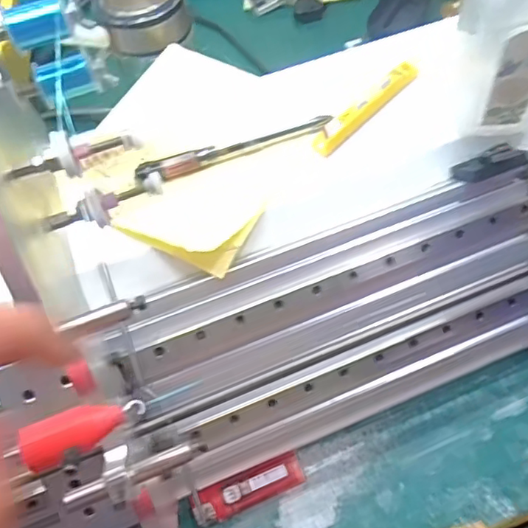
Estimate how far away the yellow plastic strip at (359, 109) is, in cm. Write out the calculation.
Opposite edges: (314, 151), (415, 61)
Actual span across the line of sight ≈ 9.3 cm
Span in pixels = √((415 - 314)² + (151 - 61)²) = 135 px
Focal length ≈ 560 px
Distance from the camera = focal length · actual span / span in pixels = 560 · 9.3 / 135 = 38.6 cm
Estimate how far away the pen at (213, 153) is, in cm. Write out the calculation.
Opposite edges: (134, 173), (331, 120)
Actual span across the line of sight ≈ 13.5 cm
Span in pixels = √((331 - 134)² + (173 - 120)²) = 204 px
Distance from the camera = focal length · actual span / span in pixels = 560 · 13.5 / 204 = 37.1 cm
